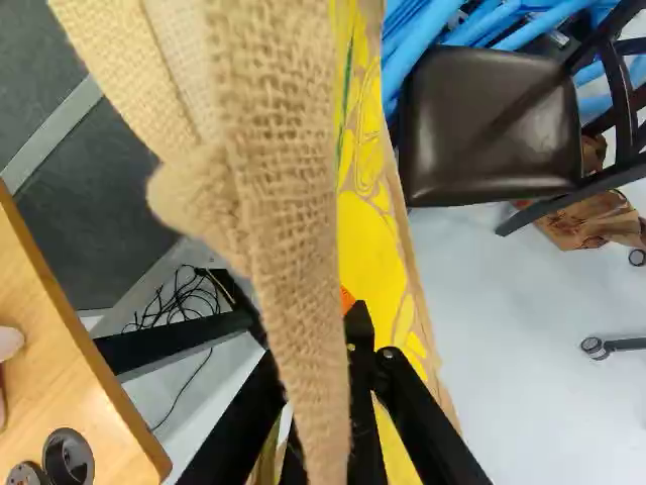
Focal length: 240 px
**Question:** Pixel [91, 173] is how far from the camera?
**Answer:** About 23 in from the camera.

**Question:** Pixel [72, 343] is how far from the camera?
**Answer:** About 13 in from the camera.

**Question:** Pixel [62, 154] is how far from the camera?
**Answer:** About 20 in from the camera.

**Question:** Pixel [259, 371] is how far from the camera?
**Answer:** About 5 in from the camera.

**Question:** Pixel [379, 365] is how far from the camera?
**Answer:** About 5 in from the camera.

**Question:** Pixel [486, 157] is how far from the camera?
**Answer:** About 22 in from the camera.

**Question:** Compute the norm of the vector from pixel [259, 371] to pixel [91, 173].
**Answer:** Roughly 30 in in a straight line.

